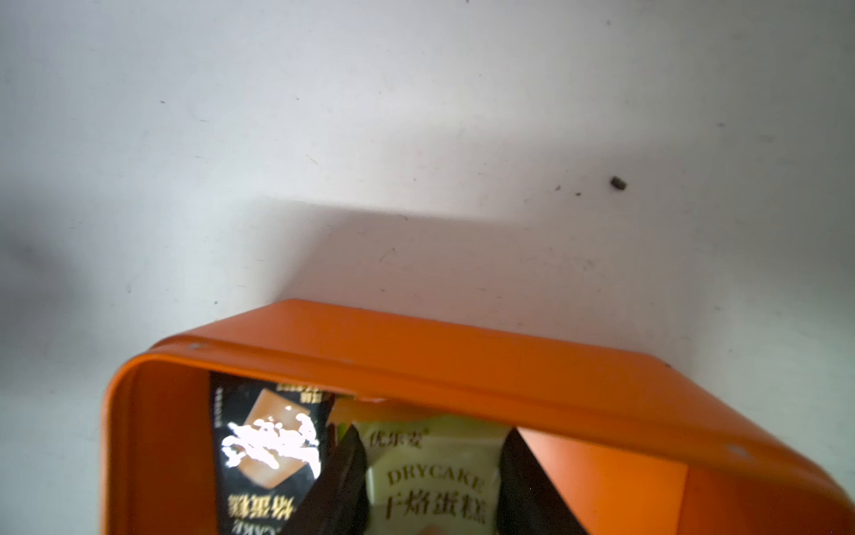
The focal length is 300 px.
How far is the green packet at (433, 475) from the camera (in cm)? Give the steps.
Real size ≈ 3.2 cm
Endpoints: (366, 475), (499, 475)
Apparent size = 499 − 366 = 133 px
Depth = focal length × real size ÷ apparent size = 300 × 3.2 ÷ 133 = 7.2 cm
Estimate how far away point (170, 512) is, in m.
0.097
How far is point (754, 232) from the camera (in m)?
0.103
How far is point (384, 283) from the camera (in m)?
0.124
